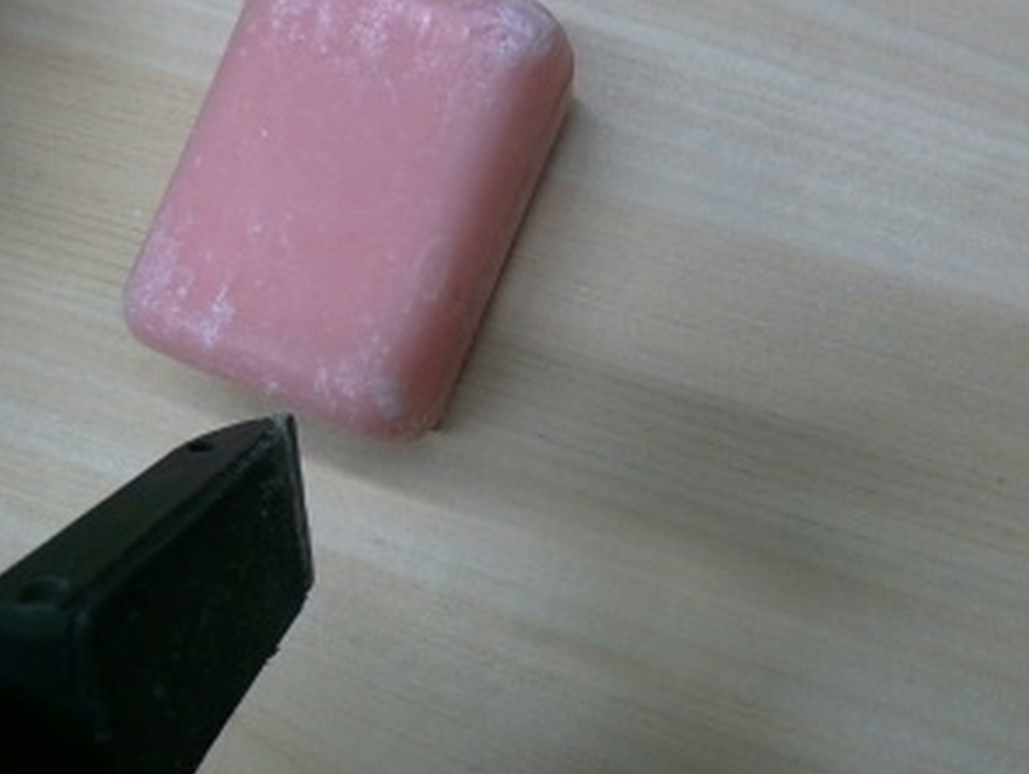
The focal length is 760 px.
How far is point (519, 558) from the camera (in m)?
0.142
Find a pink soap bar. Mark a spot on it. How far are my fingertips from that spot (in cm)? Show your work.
Where the fingertips would meet: at (667, 436), depth ≈ 11.2 cm
Pink soap bar: at (316, 267), depth ≈ 11.8 cm
Ahead = object depth - fingertip depth = 11.8 - 11.2 = 0.6 cm
Right of the fingertips ≈ -5.4 cm
Down from the fingertips ≈ -2.6 cm
Total distance = √(ahead² + right² + down²) = √(0.6² + (-5.4)² + (-2.6)²) = 6.0 cm
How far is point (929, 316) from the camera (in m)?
0.137
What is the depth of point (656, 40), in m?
0.146
